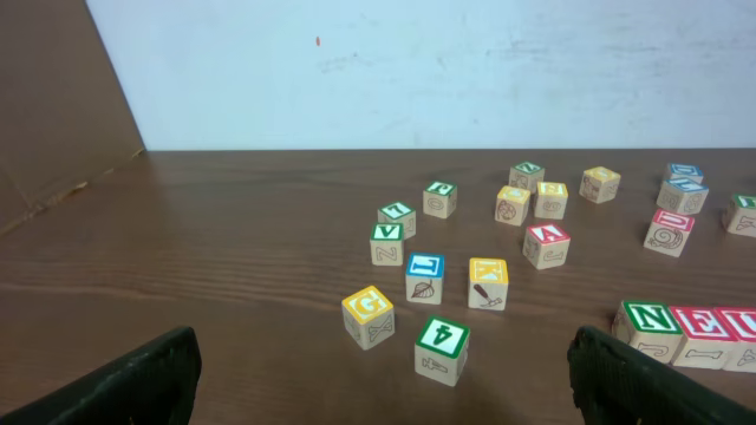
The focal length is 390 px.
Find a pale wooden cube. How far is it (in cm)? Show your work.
Location: (670, 228)
Edge pixels: (661, 252), (676, 214)
Apparent size = sqrt((676 - 661)^2 + (252 - 214)^2) = 41 px
True size: about 3.8 cm
Depth = focal length * true size / apparent size = 390 * 3.8 / 41 = 36.1 cm
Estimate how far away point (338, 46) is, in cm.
56.2
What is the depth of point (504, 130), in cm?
58.8
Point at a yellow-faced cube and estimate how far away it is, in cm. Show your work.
Location: (599, 184)
Edge pixels: (583, 180), (617, 189)
Apparent size = sqrt((617 - 583)^2 + (189 - 180)^2) = 35 px
True size: about 3.9 cm
Depth = focal length * true size / apparent size = 390 * 3.9 / 35 = 43.5 cm
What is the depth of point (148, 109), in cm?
66.0
